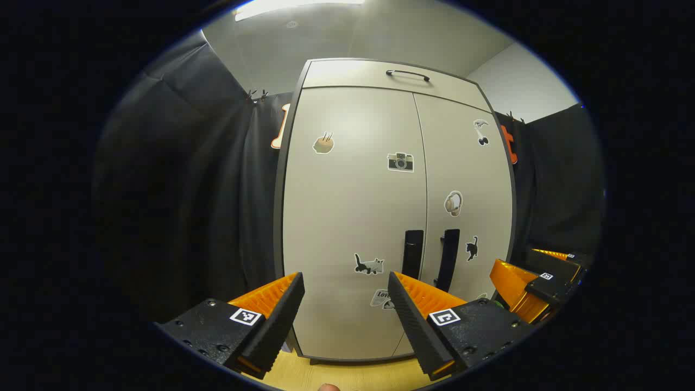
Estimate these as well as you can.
**Estimate the camera's range to the bar handle at [407, 74].**
12.3 inches

**Find a pale double-door shoe cabinet. Give the pixel, then the depth in inches.**
[353, 218], 11.2 inches

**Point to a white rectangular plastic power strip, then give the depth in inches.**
I don't see any white rectangular plastic power strip in this image.

**Range to point [246, 168]?**
27.4 inches

